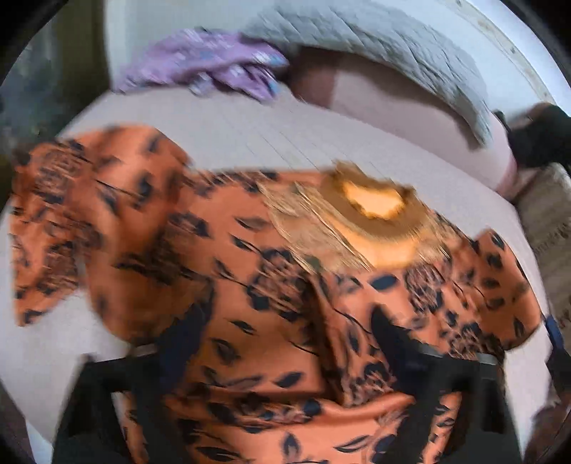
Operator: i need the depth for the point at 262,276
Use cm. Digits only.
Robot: 19.0
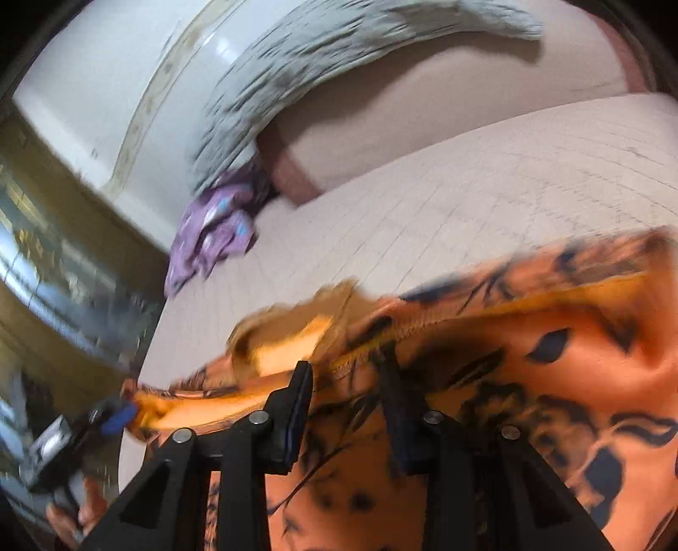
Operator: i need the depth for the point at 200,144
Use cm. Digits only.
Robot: 33.9
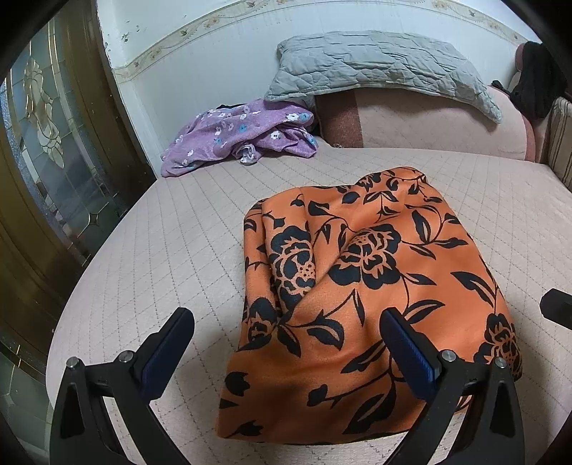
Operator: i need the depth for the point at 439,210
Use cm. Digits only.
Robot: 18.6
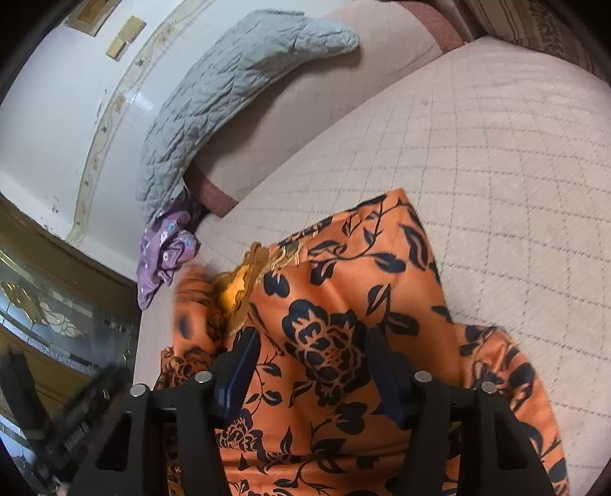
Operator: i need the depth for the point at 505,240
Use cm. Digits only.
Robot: 12.5
